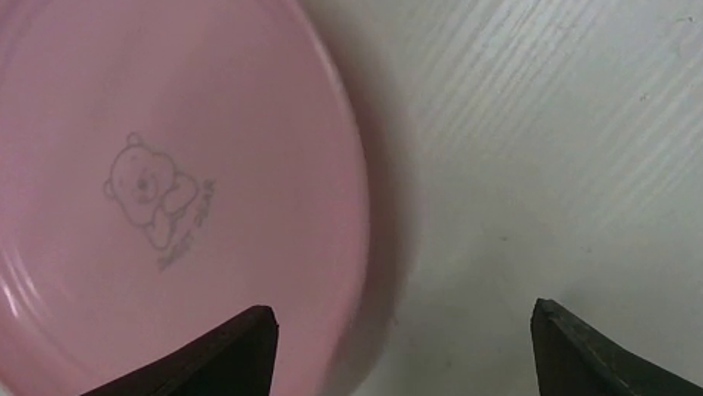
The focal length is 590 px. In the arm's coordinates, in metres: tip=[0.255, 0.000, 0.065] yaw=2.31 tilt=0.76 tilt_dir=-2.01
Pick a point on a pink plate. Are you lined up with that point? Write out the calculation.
Pink plate: pixel (160, 164)
Where the gripper would land, going straight down: (455, 275)
Offset right in the image ≈ -0.111 m
Offset up in the image ≈ 0.035 m
Image right, in the arm's axes = (cos(yaw), sin(yaw)) = (cos(2.31), sin(2.31)) = (-0.674, 0.739)
Image up, in the arm's axes = (-sin(yaw), cos(yaw)) = (-0.739, -0.674)
Move = offset right * image right + offset up * image up = -0.111 * (-0.674, 0.739) + 0.035 * (-0.739, -0.674) = (0.049, -0.106) m
Target = tip + move = (0.255, 0.000) + (0.049, -0.106) = (0.304, -0.106) m
Distance to move = sqrt(0.049^2 + (-0.106)^2) = 0.117 m
Lined up (within 0.02 m)? 0.117 >= 0.02, so no
